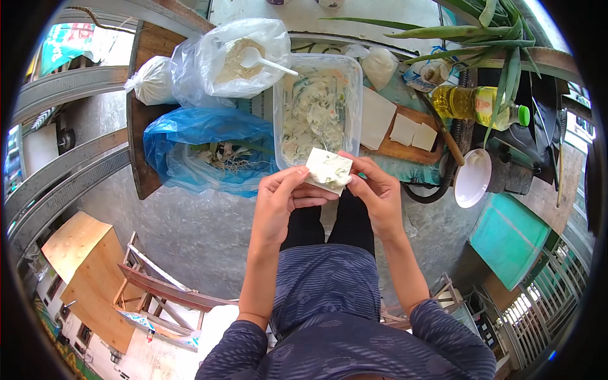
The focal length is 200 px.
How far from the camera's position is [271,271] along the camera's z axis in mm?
269

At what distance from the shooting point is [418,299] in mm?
282

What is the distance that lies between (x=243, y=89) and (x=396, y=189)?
9.20 inches

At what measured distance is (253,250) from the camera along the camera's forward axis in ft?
0.765

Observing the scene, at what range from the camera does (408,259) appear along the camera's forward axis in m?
0.259

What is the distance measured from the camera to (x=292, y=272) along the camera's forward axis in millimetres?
441

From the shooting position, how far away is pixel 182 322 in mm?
1832

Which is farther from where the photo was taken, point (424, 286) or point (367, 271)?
point (367, 271)

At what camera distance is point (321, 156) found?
0.227 meters

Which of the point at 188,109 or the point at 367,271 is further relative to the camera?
the point at 367,271

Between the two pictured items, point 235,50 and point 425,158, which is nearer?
point 235,50

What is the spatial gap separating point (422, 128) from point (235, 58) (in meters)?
0.395

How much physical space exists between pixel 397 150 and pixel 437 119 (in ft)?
0.441

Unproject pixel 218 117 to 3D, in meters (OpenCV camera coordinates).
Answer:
(-0.116, -0.094, 0.234)

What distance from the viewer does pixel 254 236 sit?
0.754 feet

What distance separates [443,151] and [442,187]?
10.5cm

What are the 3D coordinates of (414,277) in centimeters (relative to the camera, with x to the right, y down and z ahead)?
(19.3, 15.8, 27.3)

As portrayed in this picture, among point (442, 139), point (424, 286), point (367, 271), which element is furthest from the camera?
point (367, 271)

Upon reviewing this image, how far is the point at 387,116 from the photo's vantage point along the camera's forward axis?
1.135ft

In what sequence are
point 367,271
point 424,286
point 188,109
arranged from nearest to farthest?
point 188,109 < point 424,286 < point 367,271

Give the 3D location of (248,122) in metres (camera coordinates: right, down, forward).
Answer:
(-0.090, -0.105, 0.294)

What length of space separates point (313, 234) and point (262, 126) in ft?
1.341

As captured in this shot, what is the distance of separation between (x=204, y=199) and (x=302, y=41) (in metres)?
1.315
